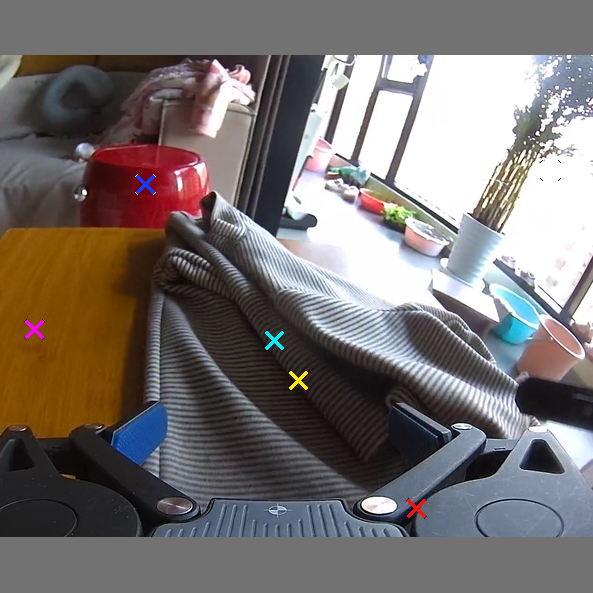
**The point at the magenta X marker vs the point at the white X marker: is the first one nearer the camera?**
Yes.

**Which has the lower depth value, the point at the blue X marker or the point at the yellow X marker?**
The point at the yellow X marker.

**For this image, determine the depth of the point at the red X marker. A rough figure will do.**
59 mm.

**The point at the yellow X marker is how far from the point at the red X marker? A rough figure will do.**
165 mm.

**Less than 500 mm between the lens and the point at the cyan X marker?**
Yes.

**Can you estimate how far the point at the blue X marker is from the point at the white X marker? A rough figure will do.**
2179 mm.

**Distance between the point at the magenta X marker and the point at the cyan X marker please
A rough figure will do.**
193 mm.

